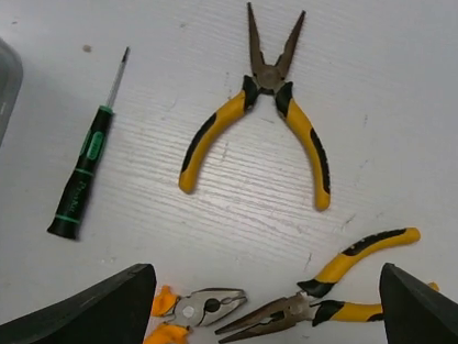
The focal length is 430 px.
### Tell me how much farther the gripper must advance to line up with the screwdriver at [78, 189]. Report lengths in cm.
12.8 cm

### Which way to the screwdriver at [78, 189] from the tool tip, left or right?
left

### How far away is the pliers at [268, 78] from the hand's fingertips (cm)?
20.7 cm

